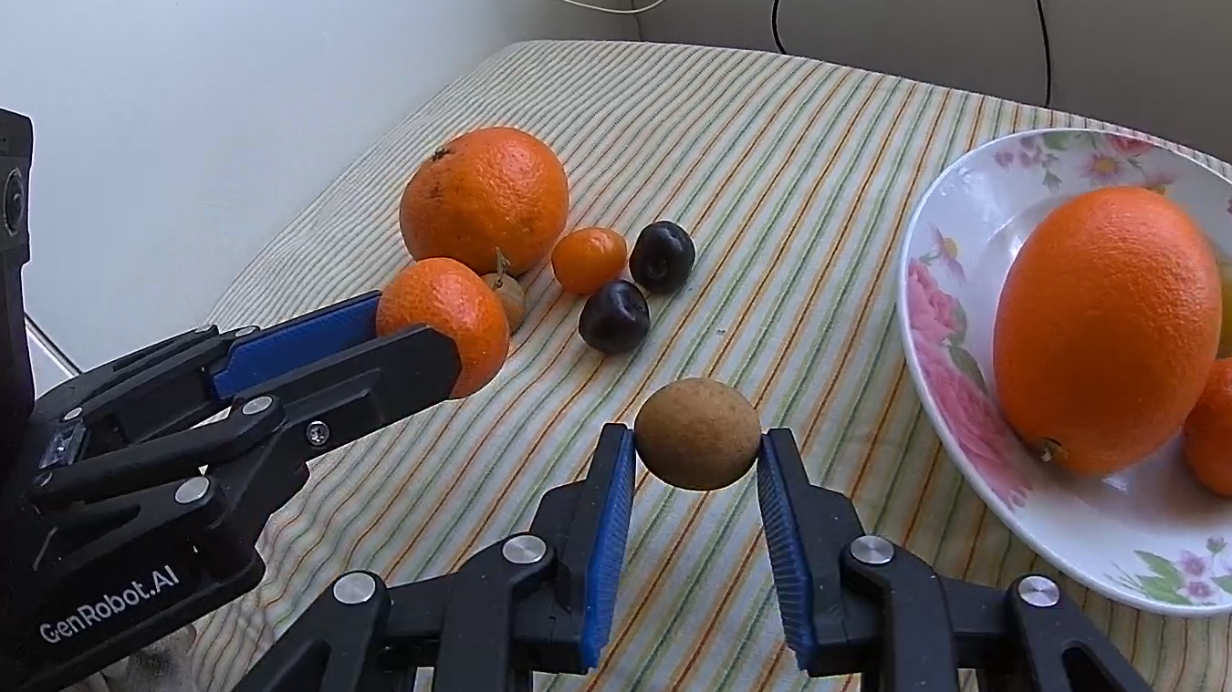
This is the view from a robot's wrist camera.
Which 3D move takes the big orange located at column 1109, row 312 to the flowered plate located at column 1144, row 533, stated as camera left/right, up/down and forward/back distances?
Answer:
Right 1.0 inches, then down 2.2 inches, then forward 0.1 inches.
Which way, left or right, should the flowered plate located at column 1144, row 533 be dragged across the image to reach the brown oval fruit located at column 698, row 435?
Answer:
Left.
Is the width of the brown oval fruit located at column 698, row 435 small enough for fingers that open to 0.49 inches? Write 1 for yes and 0 for no.
Answer:
0
Considering only the vertical axis of the image, is the brown oval fruit located at column 698, row 435 down or up from the big orange located at column 1109, row 312?
Answer:
Down.
